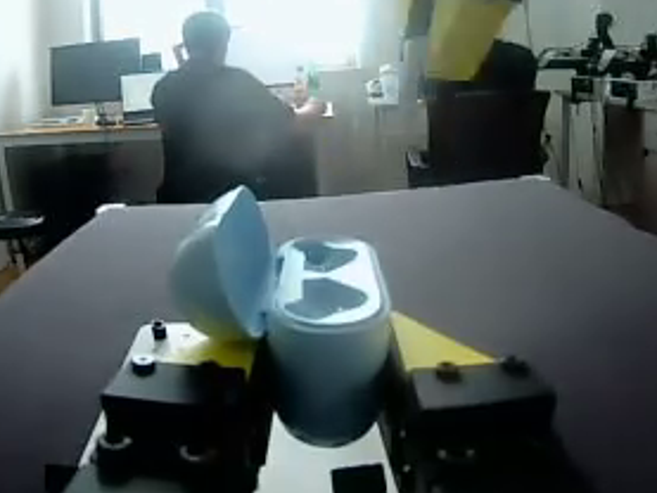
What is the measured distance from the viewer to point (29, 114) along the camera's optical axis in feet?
7.80

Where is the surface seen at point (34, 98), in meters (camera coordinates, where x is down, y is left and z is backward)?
(-0.760, 1.692, -2.408)

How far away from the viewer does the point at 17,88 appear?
223.7 cm

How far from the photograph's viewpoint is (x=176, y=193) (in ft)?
5.17

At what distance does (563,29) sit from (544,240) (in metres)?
2.72

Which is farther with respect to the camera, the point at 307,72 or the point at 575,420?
the point at 307,72

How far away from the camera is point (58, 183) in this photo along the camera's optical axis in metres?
2.45

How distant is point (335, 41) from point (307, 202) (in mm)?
2151

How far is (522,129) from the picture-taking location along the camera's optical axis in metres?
1.48

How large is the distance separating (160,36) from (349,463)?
2.86 metres

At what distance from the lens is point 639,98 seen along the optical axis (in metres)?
1.72

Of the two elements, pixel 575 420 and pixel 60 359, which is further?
pixel 60 359

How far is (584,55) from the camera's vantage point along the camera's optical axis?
1.91 meters

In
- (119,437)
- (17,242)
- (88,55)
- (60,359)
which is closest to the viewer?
(119,437)

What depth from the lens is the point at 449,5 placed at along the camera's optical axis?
14.8 cm

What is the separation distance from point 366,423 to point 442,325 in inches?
10.56

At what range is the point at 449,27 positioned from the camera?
154mm

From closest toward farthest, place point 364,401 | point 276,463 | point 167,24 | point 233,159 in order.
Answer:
point 364,401 < point 276,463 < point 233,159 < point 167,24

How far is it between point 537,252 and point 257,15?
250.3cm

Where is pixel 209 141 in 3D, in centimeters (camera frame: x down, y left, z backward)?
(-32.1, 37.1, -150.0)

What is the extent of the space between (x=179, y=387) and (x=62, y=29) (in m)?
3.11

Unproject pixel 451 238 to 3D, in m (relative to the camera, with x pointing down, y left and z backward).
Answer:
(-0.006, -0.132, -0.527)

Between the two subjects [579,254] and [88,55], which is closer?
[579,254]
